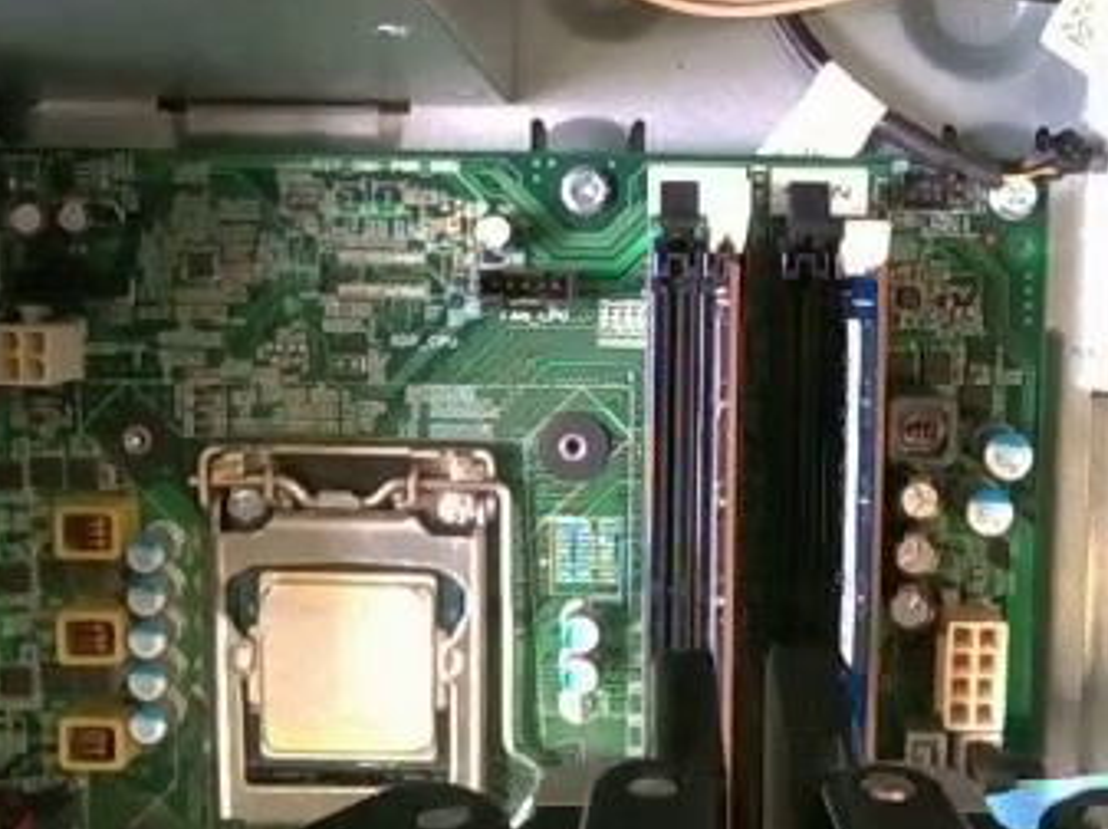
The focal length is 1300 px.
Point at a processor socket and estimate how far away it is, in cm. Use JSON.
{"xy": [366, 603], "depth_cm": 22.0}
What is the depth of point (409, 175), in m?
0.220
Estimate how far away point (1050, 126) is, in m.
0.227
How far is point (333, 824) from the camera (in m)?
0.106
